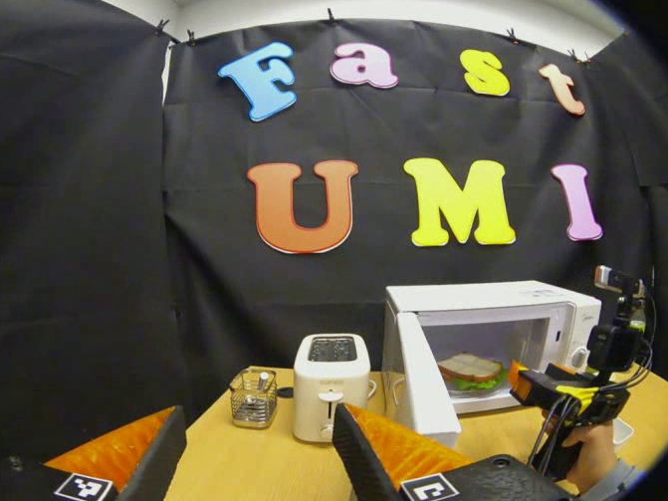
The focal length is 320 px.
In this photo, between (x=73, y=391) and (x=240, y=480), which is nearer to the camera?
(x=240, y=480)

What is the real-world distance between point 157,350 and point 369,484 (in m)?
0.843

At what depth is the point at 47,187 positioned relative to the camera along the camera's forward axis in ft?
1.530

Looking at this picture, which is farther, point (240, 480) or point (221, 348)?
point (221, 348)

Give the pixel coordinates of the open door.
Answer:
[421,378]

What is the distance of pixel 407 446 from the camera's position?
99 mm

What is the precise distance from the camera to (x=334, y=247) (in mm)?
865

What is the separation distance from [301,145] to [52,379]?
3.106 ft

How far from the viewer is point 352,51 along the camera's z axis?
87.4 cm

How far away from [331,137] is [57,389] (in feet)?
3.388

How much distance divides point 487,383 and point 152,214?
905mm

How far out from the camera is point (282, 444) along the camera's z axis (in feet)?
1.417

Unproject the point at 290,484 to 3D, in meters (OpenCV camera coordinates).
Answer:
(-0.040, 0.370, 0.330)

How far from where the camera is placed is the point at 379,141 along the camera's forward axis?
34.53 inches

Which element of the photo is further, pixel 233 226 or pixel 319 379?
pixel 233 226

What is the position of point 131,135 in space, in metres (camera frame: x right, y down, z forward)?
(-0.524, -0.373, 0.688)

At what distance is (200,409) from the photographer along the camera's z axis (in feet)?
2.770

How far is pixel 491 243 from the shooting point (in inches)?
34.69
